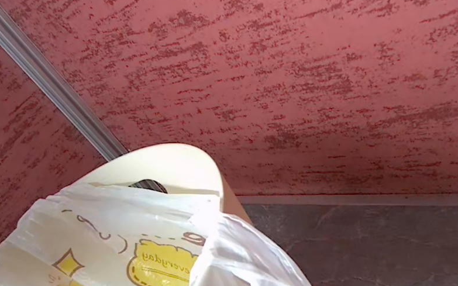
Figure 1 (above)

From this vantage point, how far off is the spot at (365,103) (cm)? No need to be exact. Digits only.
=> 50
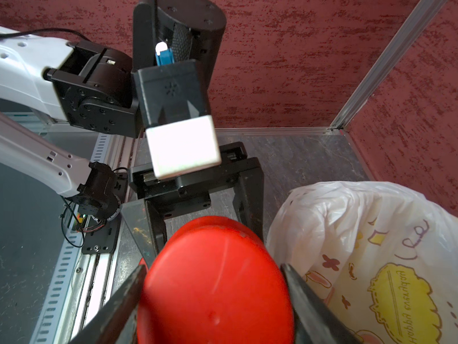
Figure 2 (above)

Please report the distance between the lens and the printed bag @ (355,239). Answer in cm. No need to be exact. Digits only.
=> 23
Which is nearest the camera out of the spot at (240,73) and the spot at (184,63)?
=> spot at (184,63)
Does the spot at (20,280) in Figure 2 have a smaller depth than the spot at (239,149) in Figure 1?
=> Yes
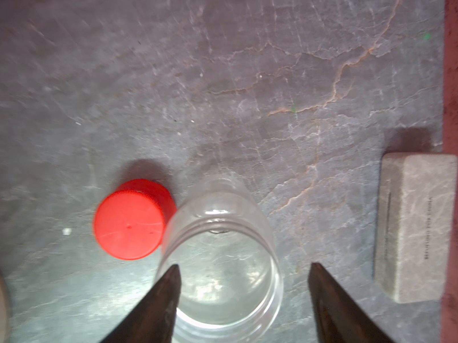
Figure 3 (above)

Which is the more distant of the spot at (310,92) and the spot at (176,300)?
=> spot at (310,92)
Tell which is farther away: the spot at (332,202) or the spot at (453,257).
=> spot at (453,257)
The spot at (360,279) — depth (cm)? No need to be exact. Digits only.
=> 24
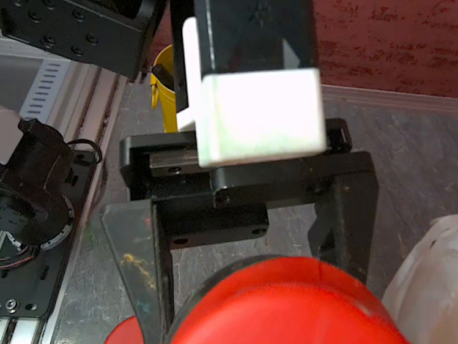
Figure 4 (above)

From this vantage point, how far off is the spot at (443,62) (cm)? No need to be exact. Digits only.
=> 66
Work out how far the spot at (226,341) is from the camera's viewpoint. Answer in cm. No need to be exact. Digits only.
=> 8
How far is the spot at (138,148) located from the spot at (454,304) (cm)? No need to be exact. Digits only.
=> 16
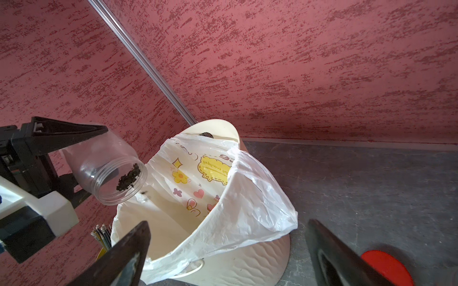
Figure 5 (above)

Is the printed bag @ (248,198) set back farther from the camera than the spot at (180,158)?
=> No
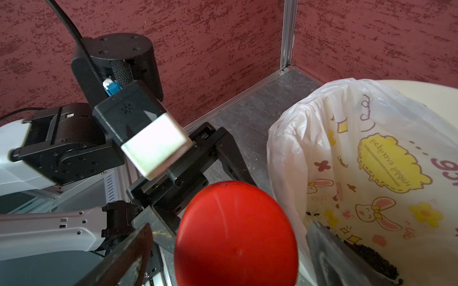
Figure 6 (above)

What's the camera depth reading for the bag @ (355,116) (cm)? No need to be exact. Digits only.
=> 24
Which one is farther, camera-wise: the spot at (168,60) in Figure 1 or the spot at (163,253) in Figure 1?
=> spot at (168,60) in Figure 1
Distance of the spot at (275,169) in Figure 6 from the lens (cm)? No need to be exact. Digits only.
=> 18
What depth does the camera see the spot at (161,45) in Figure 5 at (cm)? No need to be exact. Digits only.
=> 61
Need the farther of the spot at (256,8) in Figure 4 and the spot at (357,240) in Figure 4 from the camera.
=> spot at (357,240) in Figure 4
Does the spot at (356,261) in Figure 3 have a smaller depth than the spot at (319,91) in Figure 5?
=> Yes
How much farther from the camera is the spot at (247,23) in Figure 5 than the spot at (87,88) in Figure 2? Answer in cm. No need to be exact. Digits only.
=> 24
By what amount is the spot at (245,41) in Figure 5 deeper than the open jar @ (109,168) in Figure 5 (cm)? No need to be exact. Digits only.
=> 22
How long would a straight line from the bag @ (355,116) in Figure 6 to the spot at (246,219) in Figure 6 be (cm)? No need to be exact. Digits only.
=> 25
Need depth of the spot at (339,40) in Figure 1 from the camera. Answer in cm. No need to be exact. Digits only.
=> 46
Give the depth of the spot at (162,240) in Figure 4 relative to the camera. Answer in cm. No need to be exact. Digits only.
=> 17
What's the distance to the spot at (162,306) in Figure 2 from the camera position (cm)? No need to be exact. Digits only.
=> 8
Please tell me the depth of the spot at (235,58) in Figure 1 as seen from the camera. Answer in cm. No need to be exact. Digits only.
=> 57
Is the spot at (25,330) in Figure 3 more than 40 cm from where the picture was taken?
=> No
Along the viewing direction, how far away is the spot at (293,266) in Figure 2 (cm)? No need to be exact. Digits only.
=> 18
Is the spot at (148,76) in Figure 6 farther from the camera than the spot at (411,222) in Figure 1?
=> No
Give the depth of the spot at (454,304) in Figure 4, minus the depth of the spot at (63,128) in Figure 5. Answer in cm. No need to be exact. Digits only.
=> -3
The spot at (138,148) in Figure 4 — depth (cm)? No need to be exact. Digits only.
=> 17
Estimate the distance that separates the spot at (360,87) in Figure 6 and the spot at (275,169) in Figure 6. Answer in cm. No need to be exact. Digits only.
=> 16
